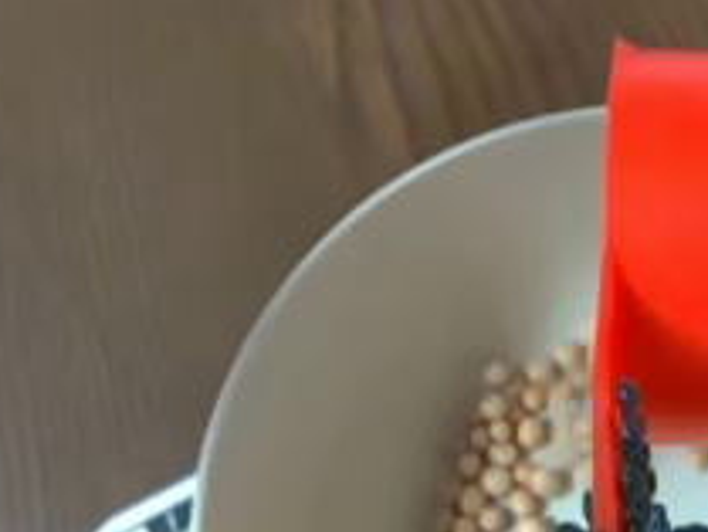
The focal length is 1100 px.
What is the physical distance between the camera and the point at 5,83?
43.7cm

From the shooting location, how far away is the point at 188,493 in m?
0.315

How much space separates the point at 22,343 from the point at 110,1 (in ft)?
0.473

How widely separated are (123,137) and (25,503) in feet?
0.428

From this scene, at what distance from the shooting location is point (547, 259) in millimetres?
266

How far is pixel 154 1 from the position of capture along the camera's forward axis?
0.440m

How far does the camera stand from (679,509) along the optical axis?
25.1cm

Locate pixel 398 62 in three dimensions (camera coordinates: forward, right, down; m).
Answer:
(0.395, 0.017, -0.072)

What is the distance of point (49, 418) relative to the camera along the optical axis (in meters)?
0.359

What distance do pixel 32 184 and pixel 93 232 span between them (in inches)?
1.32

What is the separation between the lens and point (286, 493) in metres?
0.236

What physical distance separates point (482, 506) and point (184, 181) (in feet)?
0.589

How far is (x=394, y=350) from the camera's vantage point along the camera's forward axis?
25.9 centimetres

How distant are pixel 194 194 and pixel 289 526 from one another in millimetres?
176

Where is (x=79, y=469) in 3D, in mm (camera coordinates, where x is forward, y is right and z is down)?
(348, -78, 60)

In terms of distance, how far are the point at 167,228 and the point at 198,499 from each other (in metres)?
0.179

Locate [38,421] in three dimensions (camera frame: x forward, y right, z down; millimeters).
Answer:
(360, -92, 47)

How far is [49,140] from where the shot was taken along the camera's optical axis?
0.417 m

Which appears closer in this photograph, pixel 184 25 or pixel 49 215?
pixel 49 215
